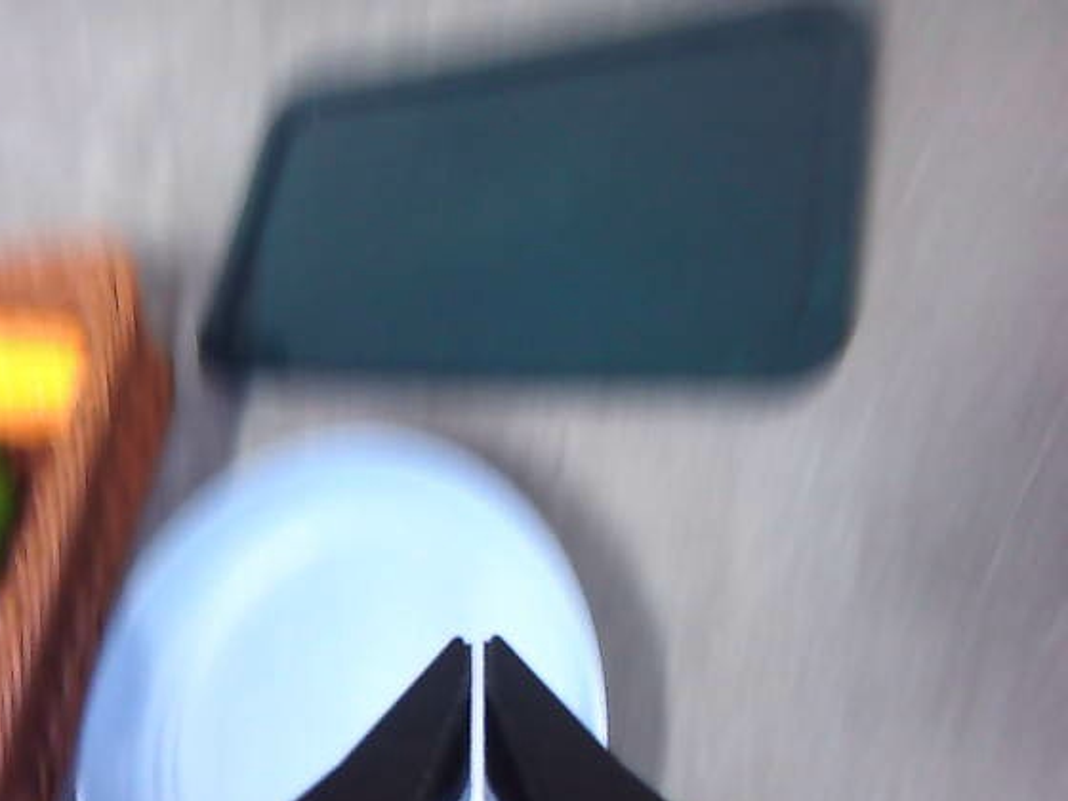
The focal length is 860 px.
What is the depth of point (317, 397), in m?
0.348
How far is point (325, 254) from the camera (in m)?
0.364
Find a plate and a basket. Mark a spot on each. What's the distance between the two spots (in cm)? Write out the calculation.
Plate: pixel (298, 592), depth ≈ 32.3 cm
Basket: pixel (14, 685), depth ≈ 29.5 cm
Offset in the image plane ≈ 9.5 cm
Depth offset = 32.3 − 29.5 = 2.8 cm
Distance = √(offset in the image plane² + depth offset²) = √(9.5² + 2.8²) = 9.9 cm
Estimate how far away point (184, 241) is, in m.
0.417
